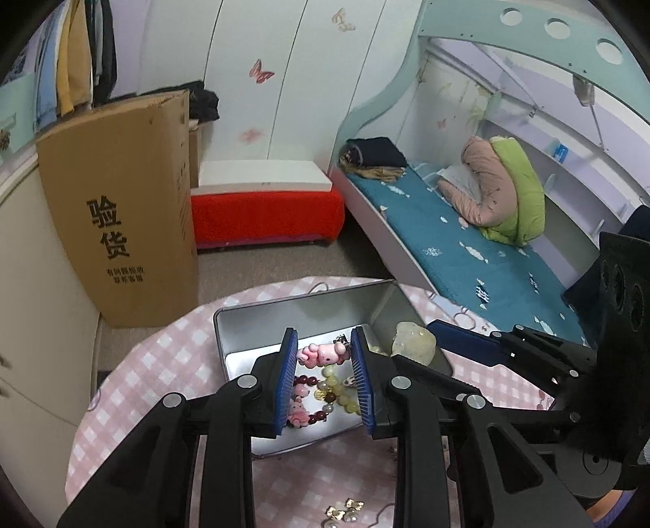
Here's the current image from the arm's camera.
Checking: how far is the silver metal tin at (260, 321) from my camera right now?
A. 34.6 cm
B. 69.6 cm
C. 17.2 cm
D. 8.6 cm
C.
depth of the pink figure charm at (323, 353)
A. 12.6 cm
B. 26.8 cm
A.
For this image, determine the depth of point (373, 337).
A. 23.4 cm
B. 39.1 cm
A.
how far apart point (266, 248) and point (270, 213)
A. 71.2 cm
B. 26.1 cm
C. 43.1 cm
D. 15.8 cm
B.
Is it more than 50 cm from the camera to point (266, 248)?
A. No
B. Yes
B.
Okay, how far behind point (412, 267) does point (209, 295) sit?
A. 15.1 cm
B. 26.1 cm
A.
